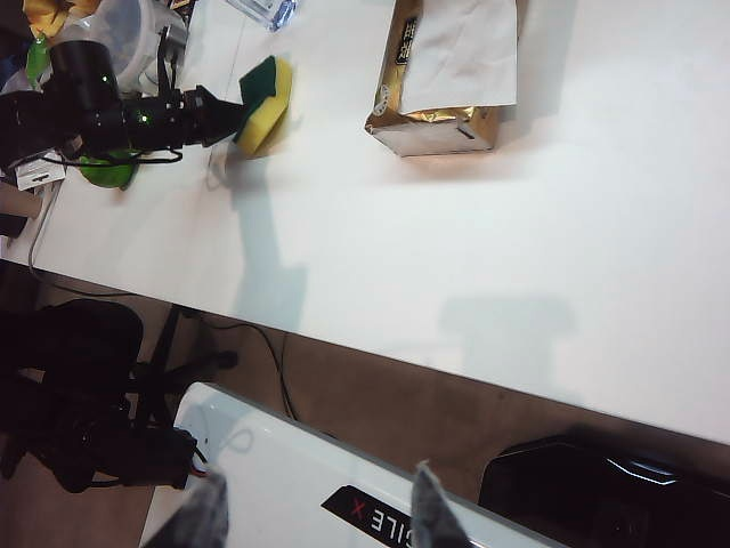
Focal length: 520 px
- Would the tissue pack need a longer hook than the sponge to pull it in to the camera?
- No.
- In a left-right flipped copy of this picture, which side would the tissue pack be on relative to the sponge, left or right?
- Left.
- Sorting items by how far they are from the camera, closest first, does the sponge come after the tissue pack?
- Yes.
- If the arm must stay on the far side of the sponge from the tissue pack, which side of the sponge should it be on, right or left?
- Left.
